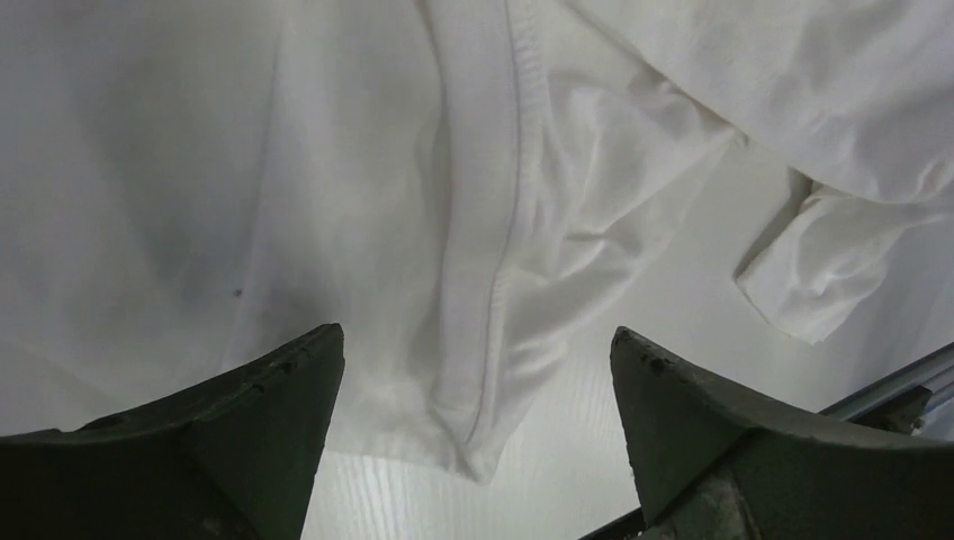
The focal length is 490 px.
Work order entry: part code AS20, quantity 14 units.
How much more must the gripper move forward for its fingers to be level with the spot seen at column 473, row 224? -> 38 mm
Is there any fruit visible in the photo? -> No, there is no fruit visible in the photo.
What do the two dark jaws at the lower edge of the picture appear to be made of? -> They appear to be made of a dark plastic or rubber-like material.
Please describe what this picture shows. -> The picture shows a close view of pale, wrinkled fabric with a stitched band lying on a light surface, with two dark gripper jaws at the lower left and lower right.
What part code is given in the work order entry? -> The part code is AS20.
